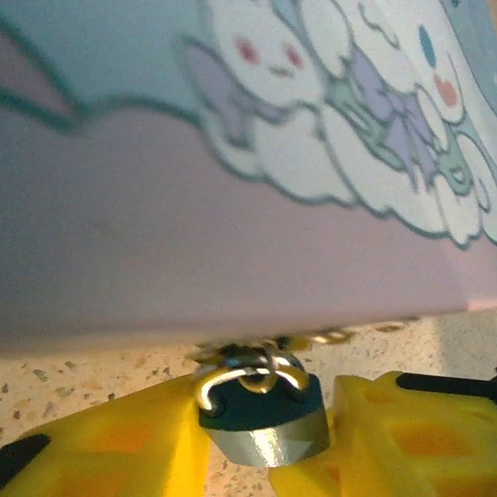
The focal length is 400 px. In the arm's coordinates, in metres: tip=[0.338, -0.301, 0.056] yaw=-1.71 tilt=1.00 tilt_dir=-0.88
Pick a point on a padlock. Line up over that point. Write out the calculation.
Padlock: pixel (274, 429)
Where the gripper would land: (272, 396)
Error right in the image ≈ -0.012 m
Error up in the image ≈ -0.004 m
Image right, in the arm's axes = (cos(yaw), sin(yaw)) = (cos(-1.71), sin(-1.71)) = (-0.139, -0.990)
Image up, in the arm's axes = (-sin(yaw), cos(yaw)) = (0.990, -0.139)
Move = error right * image right + error up * image up = -0.012 * (-0.139, -0.990) + (-0.004) * (0.990, -0.139) = (-0.002, 0.012) m
New position = tip + move = (0.338, -0.301) + (-0.002, 0.012) = (0.336, -0.289) m
Length of the move = sqrt((-0.002)^2 + 0.012^2) = 0.012 m
Lined up to begin with (within 0.02 m)? 0.012 < 0.02, so yes
